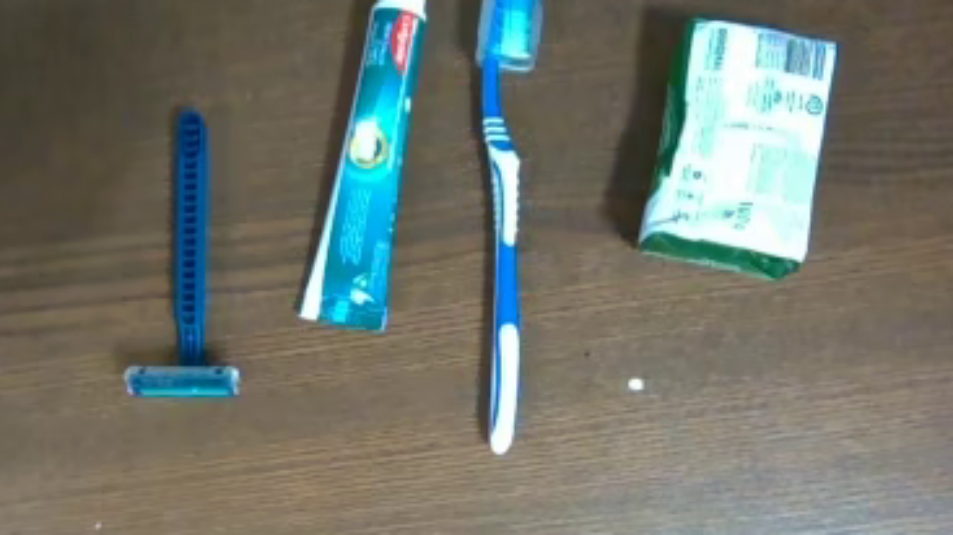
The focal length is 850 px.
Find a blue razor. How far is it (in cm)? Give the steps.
Location: (196, 380)
Opposite edges: (181, 115), (181, 396)
Size in the image = 396 - 115 = 281 px
Actual size ~ 11.4 cm
Depth = focal length * actual size / size in the image = 850 * 11.4 / 281 = 34.5 cm
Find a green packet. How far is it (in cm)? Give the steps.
Location: (725, 216)
Opposite edges: (718, 265), (765, 31)
Size in the image = sqrt((765 - 718)**2 + (265 - 31)**2) = 239 px
Actual size ~ 8.8 cm
Depth = focal length * actual size / size in the image = 850 * 8.8 / 239 = 31.3 cm
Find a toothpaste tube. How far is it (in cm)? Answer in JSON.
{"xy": [346, 294], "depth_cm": 33.1}
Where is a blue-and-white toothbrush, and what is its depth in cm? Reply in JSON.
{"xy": [512, 6], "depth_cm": 33.2}
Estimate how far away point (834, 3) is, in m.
0.339
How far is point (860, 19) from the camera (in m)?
0.338
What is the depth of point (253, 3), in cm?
35.4
